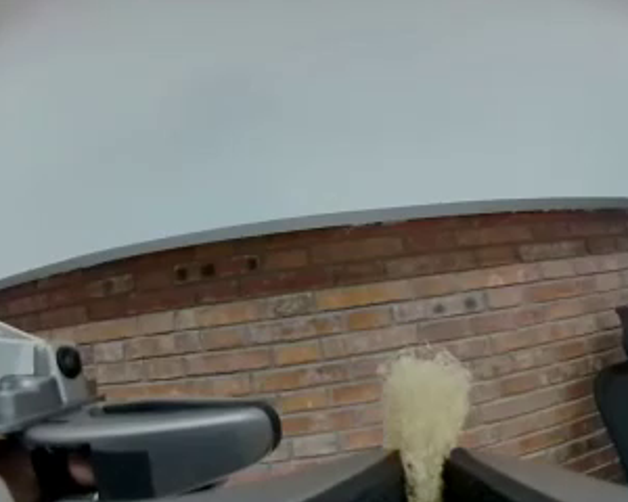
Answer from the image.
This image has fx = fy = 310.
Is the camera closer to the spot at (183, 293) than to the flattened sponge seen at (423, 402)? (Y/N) N
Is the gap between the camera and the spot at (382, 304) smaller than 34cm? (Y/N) N
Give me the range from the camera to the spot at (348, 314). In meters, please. Approximately 0.764m.
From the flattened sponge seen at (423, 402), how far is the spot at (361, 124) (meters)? Roughly 0.718m.
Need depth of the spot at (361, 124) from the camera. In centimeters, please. Looks like 71.9cm.
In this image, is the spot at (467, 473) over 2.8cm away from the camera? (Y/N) Y
